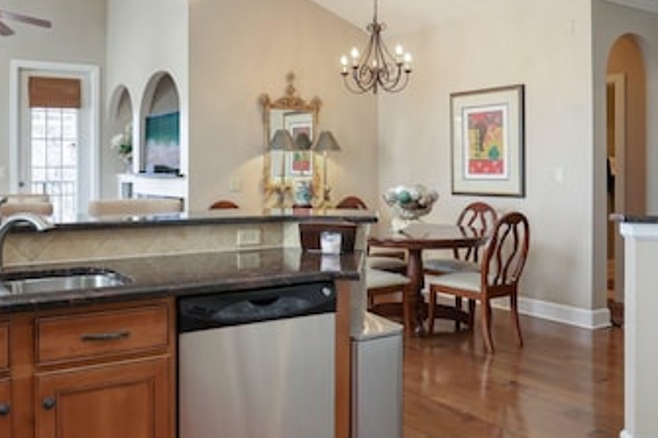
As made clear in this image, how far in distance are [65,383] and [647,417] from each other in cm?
244

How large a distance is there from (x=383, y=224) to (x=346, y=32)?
2.07 m

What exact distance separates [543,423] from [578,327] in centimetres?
217

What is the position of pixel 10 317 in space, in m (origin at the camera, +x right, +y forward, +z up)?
(-0.86, 1.55, -0.27)

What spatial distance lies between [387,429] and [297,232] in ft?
2.95

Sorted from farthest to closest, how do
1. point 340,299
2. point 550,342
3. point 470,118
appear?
point 470,118 → point 550,342 → point 340,299

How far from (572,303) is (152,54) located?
4.46m

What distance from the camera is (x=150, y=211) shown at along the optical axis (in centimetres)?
386

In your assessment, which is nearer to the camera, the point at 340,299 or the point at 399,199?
the point at 340,299

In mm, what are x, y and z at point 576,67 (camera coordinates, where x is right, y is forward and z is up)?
(1901, 5263, 1211)

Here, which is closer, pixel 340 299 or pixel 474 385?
pixel 340 299

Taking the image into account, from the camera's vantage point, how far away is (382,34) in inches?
259

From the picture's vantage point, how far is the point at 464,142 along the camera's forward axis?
6.08 metres

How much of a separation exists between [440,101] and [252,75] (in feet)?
6.10

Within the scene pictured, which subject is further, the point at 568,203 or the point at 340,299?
the point at 568,203

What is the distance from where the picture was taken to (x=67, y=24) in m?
6.77

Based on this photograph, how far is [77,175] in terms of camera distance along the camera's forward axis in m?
7.13

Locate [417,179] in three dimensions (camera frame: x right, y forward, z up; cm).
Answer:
(85, 654, 41)

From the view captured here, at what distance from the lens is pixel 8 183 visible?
651 cm

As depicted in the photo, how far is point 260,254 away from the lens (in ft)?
8.55

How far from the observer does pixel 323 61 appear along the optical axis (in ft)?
20.8

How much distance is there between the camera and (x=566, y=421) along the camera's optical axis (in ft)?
11.3

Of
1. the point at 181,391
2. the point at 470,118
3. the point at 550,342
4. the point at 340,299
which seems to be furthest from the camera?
the point at 470,118
